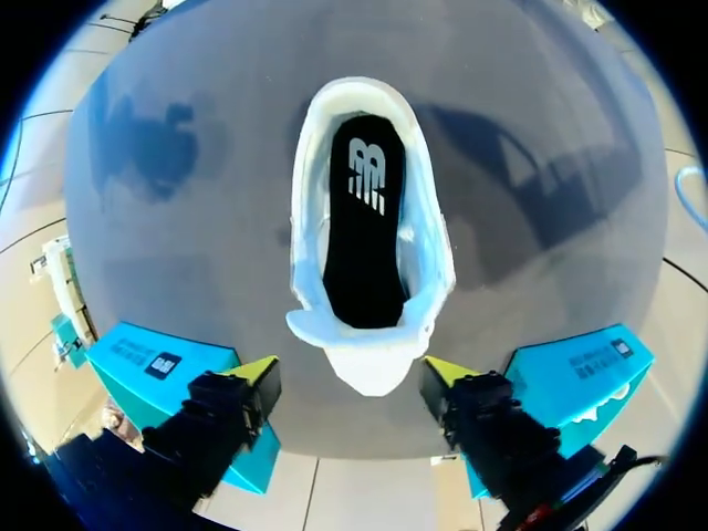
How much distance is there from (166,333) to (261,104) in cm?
39.5

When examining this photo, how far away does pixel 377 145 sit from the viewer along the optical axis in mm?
155

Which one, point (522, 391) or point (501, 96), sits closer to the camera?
point (501, 96)

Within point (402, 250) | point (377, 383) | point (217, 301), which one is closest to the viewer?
point (402, 250)

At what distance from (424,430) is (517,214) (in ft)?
1.25

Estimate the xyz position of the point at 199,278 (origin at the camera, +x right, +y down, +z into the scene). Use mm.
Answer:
(-201, 9, 263)

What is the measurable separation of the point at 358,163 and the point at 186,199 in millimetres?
218

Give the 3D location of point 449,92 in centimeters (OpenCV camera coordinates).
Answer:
(9.6, -17.6, 16.5)

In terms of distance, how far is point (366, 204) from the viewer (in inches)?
6.86

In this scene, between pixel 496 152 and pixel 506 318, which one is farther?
pixel 506 318

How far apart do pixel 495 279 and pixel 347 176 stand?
0.19m

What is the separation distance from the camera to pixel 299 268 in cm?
14.5

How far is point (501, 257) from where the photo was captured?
0.723 ft

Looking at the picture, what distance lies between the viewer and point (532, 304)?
23.7 centimetres

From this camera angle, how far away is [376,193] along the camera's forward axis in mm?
170

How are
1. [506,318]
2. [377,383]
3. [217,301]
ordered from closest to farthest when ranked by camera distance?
[377,383], [506,318], [217,301]

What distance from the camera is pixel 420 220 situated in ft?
0.47

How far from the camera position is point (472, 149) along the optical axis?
0.18 m

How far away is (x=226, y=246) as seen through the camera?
0.24 metres

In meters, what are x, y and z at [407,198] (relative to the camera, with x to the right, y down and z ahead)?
(0.040, -0.052, 0.158)

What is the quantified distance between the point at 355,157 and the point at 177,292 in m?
0.31

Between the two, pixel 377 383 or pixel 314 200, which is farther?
pixel 377 383

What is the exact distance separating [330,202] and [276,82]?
0.15 metres
